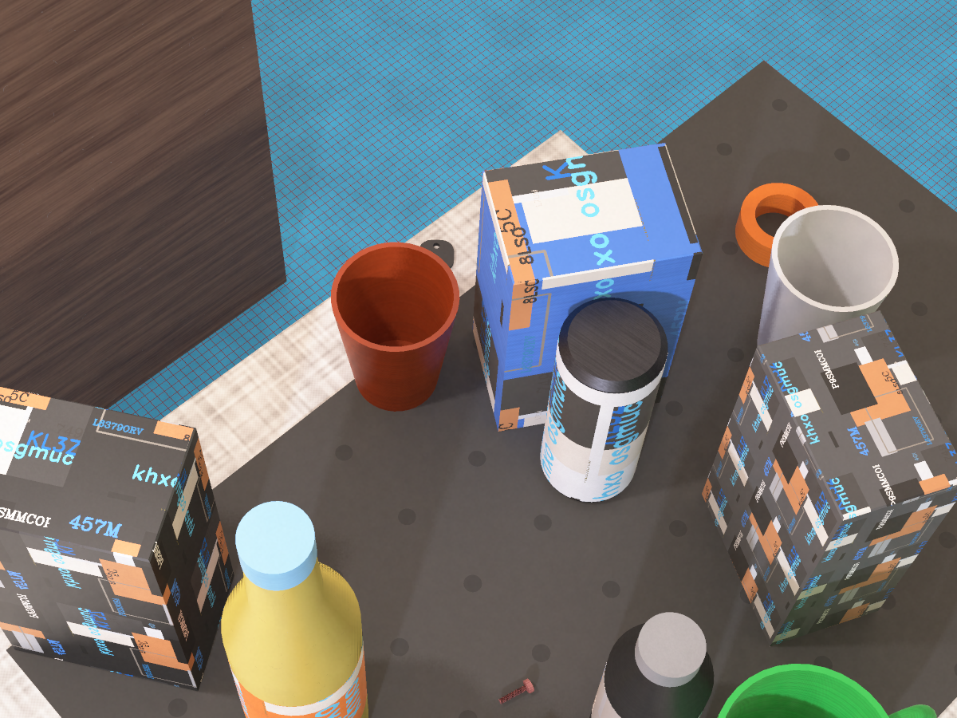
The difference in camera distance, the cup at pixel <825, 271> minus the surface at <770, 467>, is 13.7 centimetres.
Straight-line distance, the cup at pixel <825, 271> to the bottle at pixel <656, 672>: 29.8 centimetres.
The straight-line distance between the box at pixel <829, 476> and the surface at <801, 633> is 15.9 centimetres.
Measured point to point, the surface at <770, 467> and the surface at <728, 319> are 18.7 centimetres apart.
